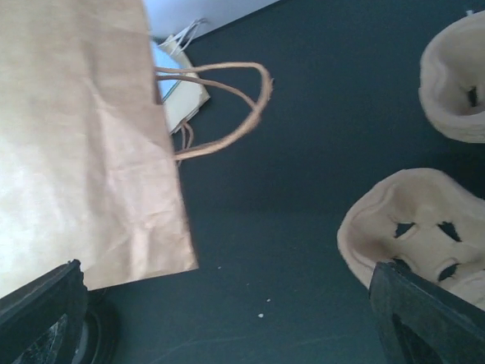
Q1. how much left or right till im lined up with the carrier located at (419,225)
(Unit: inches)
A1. Close to 6.7in to the right.

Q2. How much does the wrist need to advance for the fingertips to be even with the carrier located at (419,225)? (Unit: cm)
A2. About 16.2cm, forward only.

